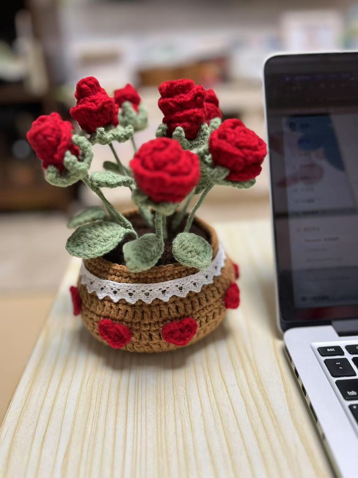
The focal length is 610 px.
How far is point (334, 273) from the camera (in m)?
0.42
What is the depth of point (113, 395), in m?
0.39
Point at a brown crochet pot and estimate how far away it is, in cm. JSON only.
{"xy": [158, 309], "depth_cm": 38.0}
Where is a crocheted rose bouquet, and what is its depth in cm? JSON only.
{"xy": [161, 237], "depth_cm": 37.2}
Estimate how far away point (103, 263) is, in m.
0.39
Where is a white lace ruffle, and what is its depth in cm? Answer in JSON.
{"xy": [153, 288], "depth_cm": 37.6}
